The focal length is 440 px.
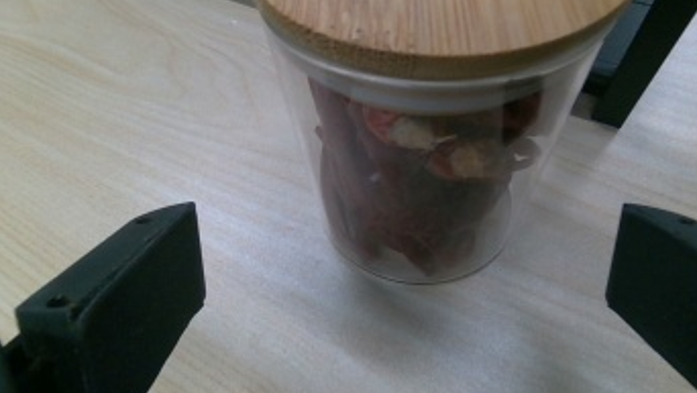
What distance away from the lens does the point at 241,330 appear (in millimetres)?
126

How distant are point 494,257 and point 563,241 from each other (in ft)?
0.074

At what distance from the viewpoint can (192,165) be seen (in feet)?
0.527

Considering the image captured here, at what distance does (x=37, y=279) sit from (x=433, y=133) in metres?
0.136

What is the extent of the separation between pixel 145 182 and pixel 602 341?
15.2cm

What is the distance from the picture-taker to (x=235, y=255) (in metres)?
0.139

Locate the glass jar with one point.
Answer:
(439, 121)

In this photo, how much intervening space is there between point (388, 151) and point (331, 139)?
13 mm

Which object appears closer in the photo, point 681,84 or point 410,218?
point 410,218

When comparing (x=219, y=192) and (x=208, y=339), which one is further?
(x=219, y=192)

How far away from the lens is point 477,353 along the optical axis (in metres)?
0.117

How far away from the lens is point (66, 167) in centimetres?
16.5

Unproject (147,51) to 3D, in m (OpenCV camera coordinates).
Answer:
(-0.089, -0.064, 0.198)

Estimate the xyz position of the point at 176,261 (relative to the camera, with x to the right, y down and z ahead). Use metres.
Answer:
(-0.032, 0.012, 0.083)

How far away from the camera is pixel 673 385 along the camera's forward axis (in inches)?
4.25

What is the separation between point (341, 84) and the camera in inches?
2.67

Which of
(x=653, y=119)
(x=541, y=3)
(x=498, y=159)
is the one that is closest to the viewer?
(x=541, y=3)

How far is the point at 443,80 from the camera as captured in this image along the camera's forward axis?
2.37 inches
